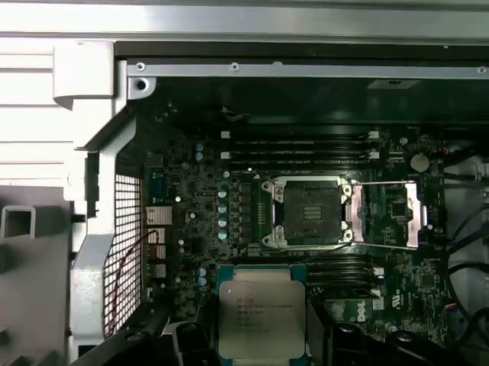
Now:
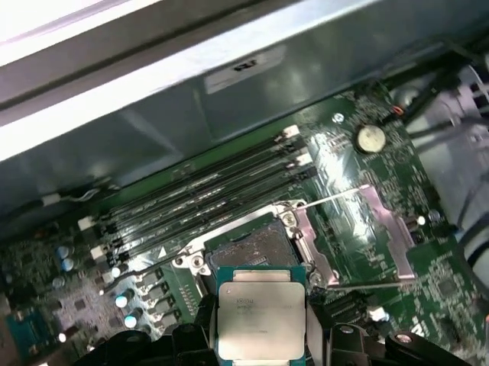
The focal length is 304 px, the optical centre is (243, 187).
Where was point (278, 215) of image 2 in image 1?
[340, 185]
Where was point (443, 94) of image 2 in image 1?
[477, 157]
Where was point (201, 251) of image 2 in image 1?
[283, 185]
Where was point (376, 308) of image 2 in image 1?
[379, 267]
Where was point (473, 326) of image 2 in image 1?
[433, 312]
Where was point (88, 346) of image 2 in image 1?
[186, 213]
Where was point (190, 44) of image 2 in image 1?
[399, 65]
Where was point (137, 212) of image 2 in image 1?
[252, 143]
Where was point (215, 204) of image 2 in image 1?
[303, 160]
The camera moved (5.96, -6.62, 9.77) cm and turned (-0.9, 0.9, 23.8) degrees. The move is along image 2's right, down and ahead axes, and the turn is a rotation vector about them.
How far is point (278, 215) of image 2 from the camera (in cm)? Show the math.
In image 1: (340, 185)
Lens distortion: small
Corrected for the turn = (340, 185) rotated by (0.9, -0.9, -23.8) degrees = (325, 143)
Disparity in y = 143 - 215 = -72 px
Pixels from centre = 143 - 187 = -44 px
Depth = (focal length × move down - pixels from centre × move ahead) / disparity = (304 × (-6.62) - (-44) × 9.77) / (-72) = (-2012.48 - (-429.88)) / (-72) = -1582.6 / (-72) = 22.0 cm
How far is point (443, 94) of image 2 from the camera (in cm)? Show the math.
In image 1: (477, 157)
Lens distortion: small
Corrected for the turn = (477, 157) rotated by (0.9, -0.9, -23.8) degrees = (438, 62)
Disparity in y = 62 - 94 = -32 px
Pixels from centre = 62 - 187 = -125 px
Depth = (focal length × move down - pixels from centre × move ahead) / disparity = (304 × (-6.62) - (-125) × 9.77) / (-32) = (-2012.48 - (-1221.25)) / (-32) = -791.23 / (-32) = 24.7 cm
